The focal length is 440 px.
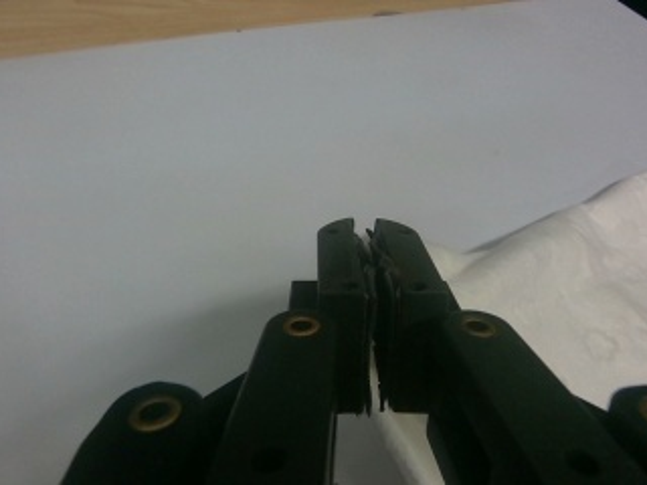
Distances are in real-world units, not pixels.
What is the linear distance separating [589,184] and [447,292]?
228mm

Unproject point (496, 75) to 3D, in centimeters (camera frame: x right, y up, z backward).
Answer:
(12.3, 11.9, -31.2)

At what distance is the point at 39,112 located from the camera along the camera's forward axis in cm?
20.8

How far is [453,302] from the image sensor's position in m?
0.082

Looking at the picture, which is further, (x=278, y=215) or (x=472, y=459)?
(x=278, y=215)

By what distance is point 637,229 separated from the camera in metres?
0.243

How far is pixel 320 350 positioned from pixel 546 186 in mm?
228

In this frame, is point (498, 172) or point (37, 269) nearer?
point (37, 269)

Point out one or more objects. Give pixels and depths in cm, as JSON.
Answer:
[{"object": "cloth", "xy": [603, 294], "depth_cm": 20.3}]

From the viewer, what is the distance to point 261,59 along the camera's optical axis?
0.268m

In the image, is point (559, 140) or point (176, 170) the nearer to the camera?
point (176, 170)

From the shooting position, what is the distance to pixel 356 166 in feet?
0.752

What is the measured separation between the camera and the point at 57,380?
0.464 ft

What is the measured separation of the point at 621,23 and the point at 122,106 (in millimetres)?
453

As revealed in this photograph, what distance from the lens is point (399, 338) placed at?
0.079m

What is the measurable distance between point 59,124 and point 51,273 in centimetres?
8.4

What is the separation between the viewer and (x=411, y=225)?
0.213 m

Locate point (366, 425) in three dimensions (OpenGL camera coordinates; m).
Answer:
(0.015, -0.064, -0.153)
